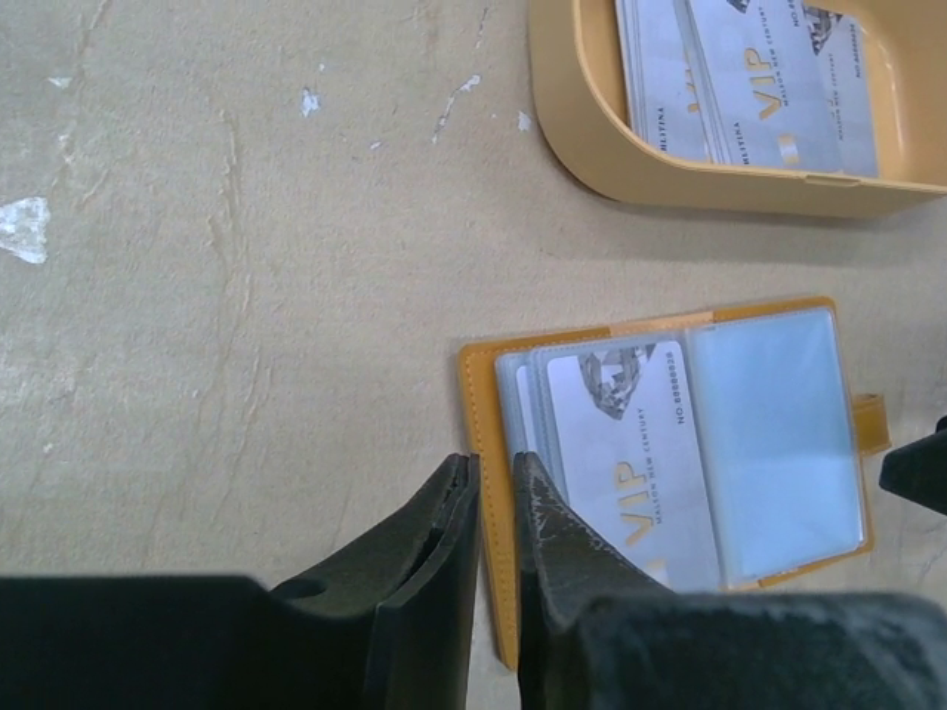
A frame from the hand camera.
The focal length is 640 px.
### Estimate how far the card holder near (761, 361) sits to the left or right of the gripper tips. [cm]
9.4 centimeters right.

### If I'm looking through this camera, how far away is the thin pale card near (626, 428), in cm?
20.9 centimeters.

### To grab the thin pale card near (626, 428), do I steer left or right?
Right.

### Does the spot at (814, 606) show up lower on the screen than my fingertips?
Yes.

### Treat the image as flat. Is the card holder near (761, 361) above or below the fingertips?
Above.

